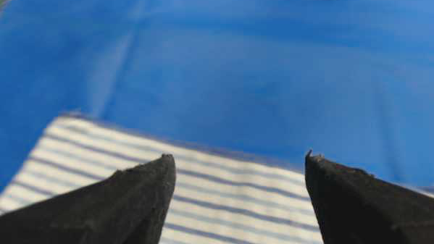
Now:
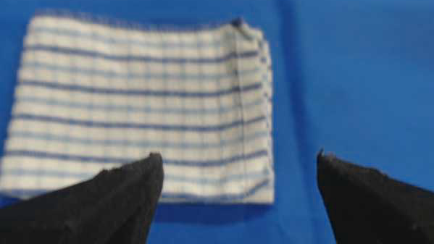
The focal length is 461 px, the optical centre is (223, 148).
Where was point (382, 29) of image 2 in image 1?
out of view
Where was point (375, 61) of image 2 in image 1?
out of view
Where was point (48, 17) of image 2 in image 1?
[190, 148]
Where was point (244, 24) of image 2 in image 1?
hidden
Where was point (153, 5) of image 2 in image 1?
[279, 150]
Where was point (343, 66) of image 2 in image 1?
out of view
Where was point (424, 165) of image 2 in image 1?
out of view
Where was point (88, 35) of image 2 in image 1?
[222, 167]
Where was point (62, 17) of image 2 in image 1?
[202, 149]
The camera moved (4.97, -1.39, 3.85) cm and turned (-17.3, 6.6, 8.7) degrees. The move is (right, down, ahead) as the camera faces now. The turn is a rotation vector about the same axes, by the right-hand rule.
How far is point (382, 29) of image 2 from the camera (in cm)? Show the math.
Same point in image 1: out of view, so can't triangulate
Depth by eye ≈ 37.2 cm
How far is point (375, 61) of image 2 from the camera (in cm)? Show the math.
Same point in image 1: out of view, so can't triangulate
Depth by eye ≈ 35.9 cm
